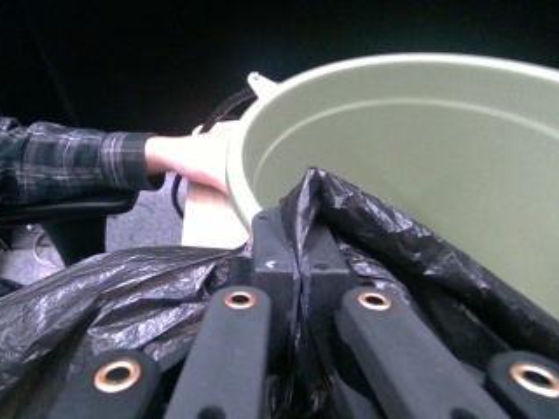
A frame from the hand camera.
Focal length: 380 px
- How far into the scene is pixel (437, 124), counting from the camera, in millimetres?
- approximately 284 millimetres
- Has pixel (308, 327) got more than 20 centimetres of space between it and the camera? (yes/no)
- no
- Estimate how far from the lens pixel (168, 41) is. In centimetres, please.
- approximately 116.6 centimetres
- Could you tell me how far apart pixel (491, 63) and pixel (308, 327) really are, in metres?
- approximately 0.252 metres
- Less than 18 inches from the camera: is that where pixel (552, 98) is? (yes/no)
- yes
